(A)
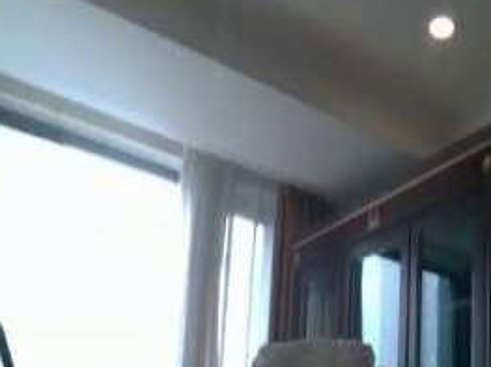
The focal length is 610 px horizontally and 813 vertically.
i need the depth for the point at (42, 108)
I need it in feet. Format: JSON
{"estimate_ft": 11}
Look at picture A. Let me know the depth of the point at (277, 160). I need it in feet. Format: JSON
{"estimate_ft": 12}
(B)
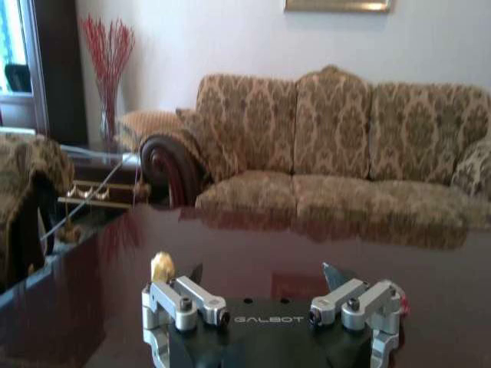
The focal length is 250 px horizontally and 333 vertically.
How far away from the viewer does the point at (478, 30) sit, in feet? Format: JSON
{"estimate_ft": 6}
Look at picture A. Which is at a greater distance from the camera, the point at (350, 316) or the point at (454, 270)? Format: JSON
{"estimate": "point at (350, 316)"}
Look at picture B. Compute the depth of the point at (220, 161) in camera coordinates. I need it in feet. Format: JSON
{"estimate_ft": 5}
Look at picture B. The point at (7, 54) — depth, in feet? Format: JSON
{"estimate_ft": 6}
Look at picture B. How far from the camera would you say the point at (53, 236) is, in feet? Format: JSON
{"estimate_ft": 3}
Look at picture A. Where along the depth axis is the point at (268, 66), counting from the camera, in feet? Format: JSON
{"estimate_ft": 10}
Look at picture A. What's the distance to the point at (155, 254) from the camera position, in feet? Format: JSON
{"estimate_ft": 12}
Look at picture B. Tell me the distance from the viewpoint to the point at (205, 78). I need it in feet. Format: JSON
{"estimate_ft": 6}
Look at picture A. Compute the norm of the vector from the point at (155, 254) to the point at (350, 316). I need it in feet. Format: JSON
{"estimate_ft": 4}
